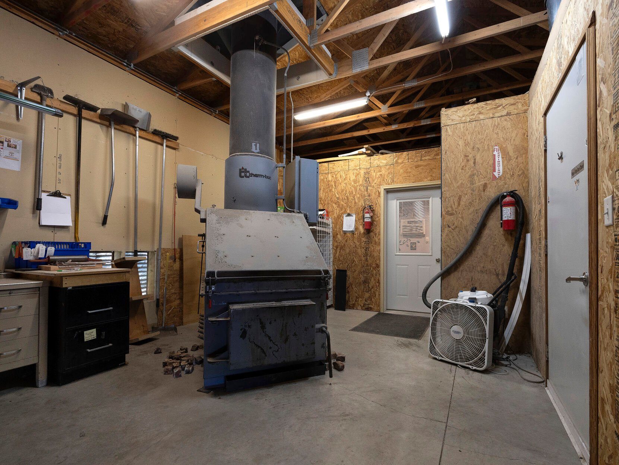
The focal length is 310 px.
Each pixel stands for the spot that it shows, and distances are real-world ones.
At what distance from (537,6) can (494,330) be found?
369 centimetres

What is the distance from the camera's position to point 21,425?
5.97 feet

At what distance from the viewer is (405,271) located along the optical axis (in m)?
5.41

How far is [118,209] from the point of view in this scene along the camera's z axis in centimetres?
358

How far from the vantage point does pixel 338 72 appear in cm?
380

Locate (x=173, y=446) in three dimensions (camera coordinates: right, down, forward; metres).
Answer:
(-0.72, 1.13, 1.65)

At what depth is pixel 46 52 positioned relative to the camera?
2.98 metres

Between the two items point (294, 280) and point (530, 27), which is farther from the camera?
point (530, 27)

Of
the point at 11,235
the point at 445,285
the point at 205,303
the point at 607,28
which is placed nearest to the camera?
the point at 607,28

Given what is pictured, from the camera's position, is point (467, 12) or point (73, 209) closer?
point (73, 209)

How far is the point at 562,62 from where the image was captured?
6.63ft

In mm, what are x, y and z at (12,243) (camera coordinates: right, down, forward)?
(-2566, 93, 2701)

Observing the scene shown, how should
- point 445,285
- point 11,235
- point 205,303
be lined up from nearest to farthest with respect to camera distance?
point 205,303 < point 11,235 < point 445,285

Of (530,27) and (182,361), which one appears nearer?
(182,361)

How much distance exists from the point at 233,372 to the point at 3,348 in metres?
1.56

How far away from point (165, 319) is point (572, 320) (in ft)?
13.3

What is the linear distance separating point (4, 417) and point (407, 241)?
201 inches

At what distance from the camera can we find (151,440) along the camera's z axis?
66.7 inches

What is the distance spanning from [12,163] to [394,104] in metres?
5.16

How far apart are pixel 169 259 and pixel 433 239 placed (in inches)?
160

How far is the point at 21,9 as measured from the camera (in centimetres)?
280

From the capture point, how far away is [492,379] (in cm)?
257

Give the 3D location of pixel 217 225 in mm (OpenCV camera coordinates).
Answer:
(-729, -53, 2480)
